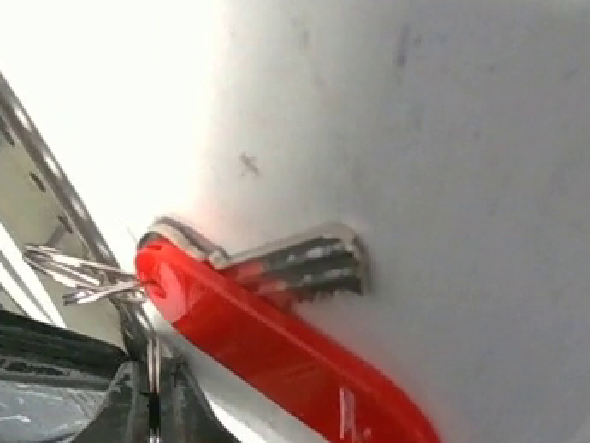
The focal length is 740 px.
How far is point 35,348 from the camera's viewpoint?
0.14 m

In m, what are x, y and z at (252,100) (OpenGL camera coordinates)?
(-0.004, 0.011, -0.067)

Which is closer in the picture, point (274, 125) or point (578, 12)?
point (578, 12)

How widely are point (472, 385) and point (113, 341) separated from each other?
10.6 centimetres

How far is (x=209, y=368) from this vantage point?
0.421 feet

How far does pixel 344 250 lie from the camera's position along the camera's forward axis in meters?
0.07

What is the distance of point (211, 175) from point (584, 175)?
0.144 ft

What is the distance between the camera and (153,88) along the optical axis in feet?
0.26

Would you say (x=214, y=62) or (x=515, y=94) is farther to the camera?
(x=214, y=62)

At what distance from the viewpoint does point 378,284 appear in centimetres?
7.2

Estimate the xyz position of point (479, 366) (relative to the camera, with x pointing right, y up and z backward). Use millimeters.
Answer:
(16, -13, -68)

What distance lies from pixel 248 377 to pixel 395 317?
3.8 cm

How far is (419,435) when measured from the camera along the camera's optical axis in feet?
0.27

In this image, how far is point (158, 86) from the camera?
7.8 cm

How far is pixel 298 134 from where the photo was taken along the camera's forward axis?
6.6cm

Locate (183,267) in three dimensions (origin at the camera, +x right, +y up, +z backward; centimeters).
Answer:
(-1.5, -0.6, -9.7)

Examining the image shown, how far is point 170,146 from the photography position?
86 mm

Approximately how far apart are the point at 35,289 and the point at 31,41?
0.14 metres

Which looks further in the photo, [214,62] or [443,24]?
[214,62]

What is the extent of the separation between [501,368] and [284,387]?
0.04 meters
